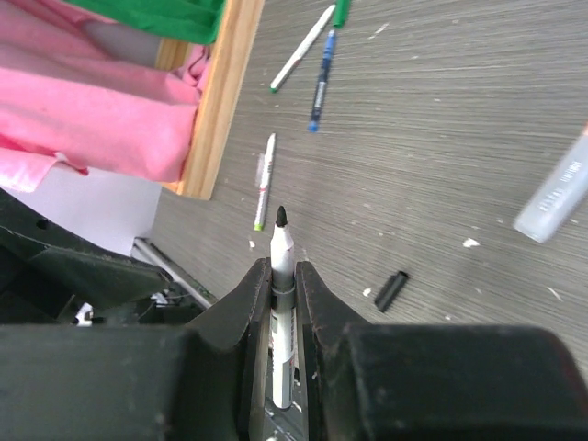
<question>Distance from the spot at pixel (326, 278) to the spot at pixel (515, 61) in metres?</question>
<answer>That's roughly 0.254 metres.</answer>
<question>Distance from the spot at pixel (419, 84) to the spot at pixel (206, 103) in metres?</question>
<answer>That's roughly 0.308 metres.</answer>
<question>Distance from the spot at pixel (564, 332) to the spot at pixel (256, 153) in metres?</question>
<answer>That's roughly 0.387 metres.</answer>
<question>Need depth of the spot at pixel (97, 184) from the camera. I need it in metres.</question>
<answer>Estimated at 0.694 metres.</answer>
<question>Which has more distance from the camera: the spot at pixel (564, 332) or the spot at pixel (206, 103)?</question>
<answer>The spot at pixel (206, 103) is the farther one.</answer>
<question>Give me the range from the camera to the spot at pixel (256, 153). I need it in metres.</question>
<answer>Its depth is about 0.500 metres.</answer>
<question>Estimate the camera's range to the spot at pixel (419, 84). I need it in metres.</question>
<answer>0.334 metres.</answer>
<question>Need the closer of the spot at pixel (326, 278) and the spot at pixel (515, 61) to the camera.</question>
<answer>The spot at pixel (515, 61) is nearer the lens.</answer>
